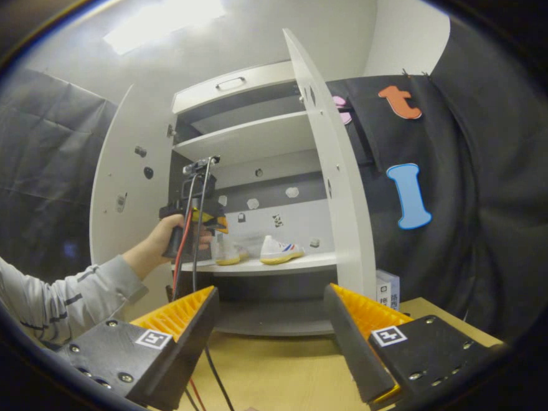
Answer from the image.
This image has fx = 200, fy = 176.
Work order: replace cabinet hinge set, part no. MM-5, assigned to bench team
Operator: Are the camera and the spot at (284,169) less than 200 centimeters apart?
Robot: Yes
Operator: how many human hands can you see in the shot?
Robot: One hand
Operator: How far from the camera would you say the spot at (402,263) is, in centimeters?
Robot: 68.1
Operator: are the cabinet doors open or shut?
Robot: The cabinet doors are swung open.
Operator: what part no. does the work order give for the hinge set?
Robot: MM-5
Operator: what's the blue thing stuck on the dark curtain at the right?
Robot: It's a blue cutout shaped like a capital letter I.
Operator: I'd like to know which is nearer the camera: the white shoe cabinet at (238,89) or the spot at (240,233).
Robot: white shoe cabinet at (238,89)
